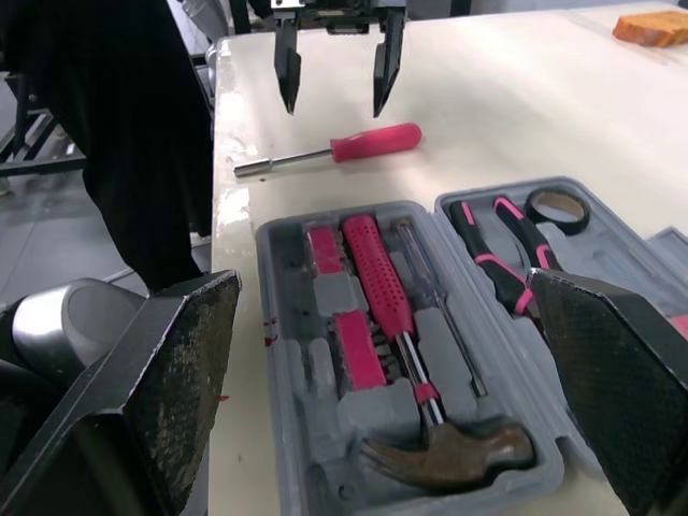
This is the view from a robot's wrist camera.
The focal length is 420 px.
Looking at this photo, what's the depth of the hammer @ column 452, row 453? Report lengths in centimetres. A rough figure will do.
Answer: The camera is 18 cm from the hammer @ column 452, row 453.
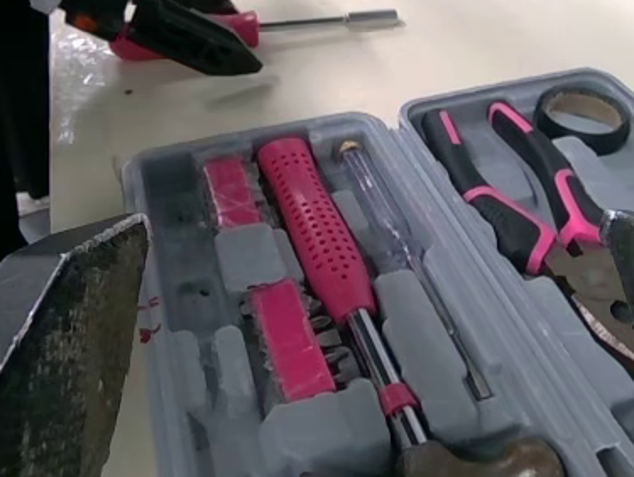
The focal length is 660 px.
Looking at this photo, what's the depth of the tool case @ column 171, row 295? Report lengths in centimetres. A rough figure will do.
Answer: The camera is 25 cm from the tool case @ column 171, row 295.
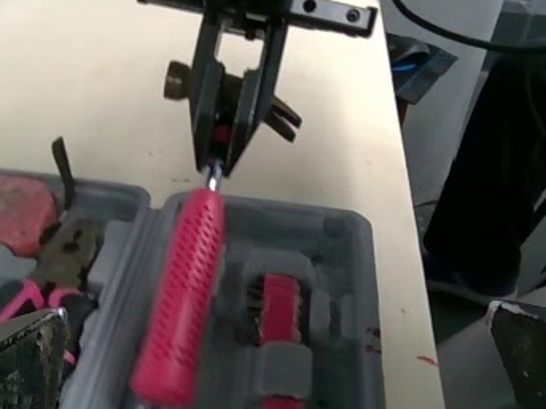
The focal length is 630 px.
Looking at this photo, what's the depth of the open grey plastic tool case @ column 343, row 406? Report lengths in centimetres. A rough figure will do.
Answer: The camera is 26 cm from the open grey plastic tool case @ column 343, row 406.
